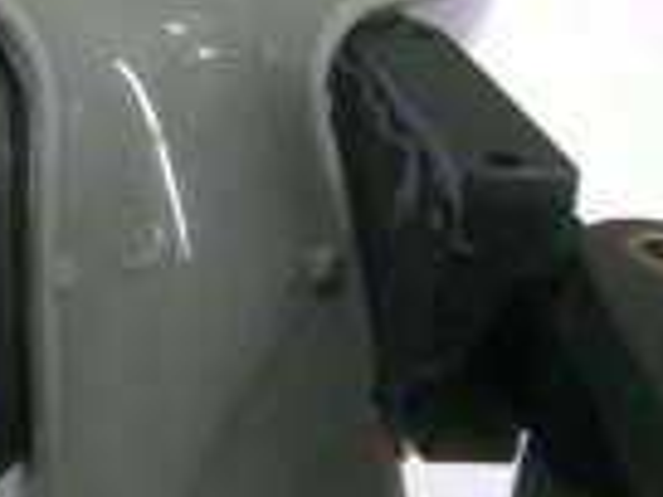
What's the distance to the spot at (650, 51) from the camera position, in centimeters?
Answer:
Estimated at 19.4 cm.
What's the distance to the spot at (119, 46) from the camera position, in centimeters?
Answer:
I'd say 9.4 cm.
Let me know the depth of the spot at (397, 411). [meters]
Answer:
0.087 m.
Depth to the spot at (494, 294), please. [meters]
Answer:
0.083 m or so.
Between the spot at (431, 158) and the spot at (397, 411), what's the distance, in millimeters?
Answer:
20 mm or so.
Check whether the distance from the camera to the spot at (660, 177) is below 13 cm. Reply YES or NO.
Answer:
NO.
